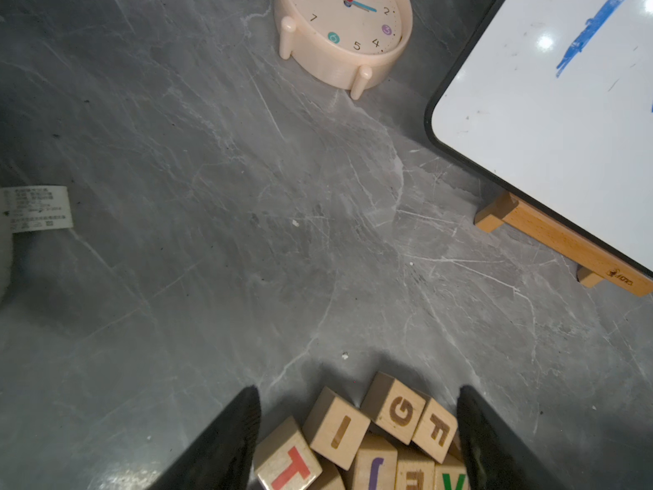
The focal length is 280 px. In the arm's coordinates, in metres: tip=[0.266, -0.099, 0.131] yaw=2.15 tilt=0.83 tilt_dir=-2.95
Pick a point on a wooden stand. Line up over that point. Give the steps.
Wooden stand: at (599, 265)
Where the gripper would land: (300, 362)
Offset right in the picture ≈ 0.269 m
Offset up in the picture ≈ 0.075 m
Picture right, in the arm's axes = (cos(yaw), sin(yaw)) = (cos(2.15), sin(2.15)) = (-0.547, 0.837)
Picture up, in the arm's axes = (-sin(yaw), cos(yaw)) = (-0.837, -0.547)
Move = offset right × picture right + offset up × picture up = 0.269 × (-0.547, 0.837) + 0.075 × (-0.837, -0.547) = (-0.210, 0.184) m
Target = tip + move = (0.266, -0.099) + (-0.210, 0.184) = (0.056, 0.085) m
Length of the move = √((-0.210)² + 0.184²) = 0.279 m
Already lined up (within 0.02 m)? 0.279 ≥ 0.02, so no
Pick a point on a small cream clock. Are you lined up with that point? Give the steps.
Small cream clock: at (344, 30)
Where the gripper would land: (300, 362)
Offset right in the picture ≈ 0.015 m
Offset up in the picture ≈ 0.252 m
Picture right, in the arm's axes = (cos(yaw), sin(yaw)) = (cos(2.15), sin(2.15)) = (-0.547, 0.837)
Picture up, in the arm's axes = (-sin(yaw), cos(yaw)) = (-0.837, -0.547)
Move = offset right × picture right + offset up × picture up = 0.015 × (-0.547, 0.837) + 0.252 × (-0.837, -0.547) = (-0.219, -0.125) m
Target = tip + move = (0.266, -0.099) + (-0.219, -0.125) = (0.047, -0.224) m
Length of the move = √((-0.219)² + (-0.125)²) = 0.252 m
Lined up (within 0.02 m)? 0.252 ≥ 0.02, so no
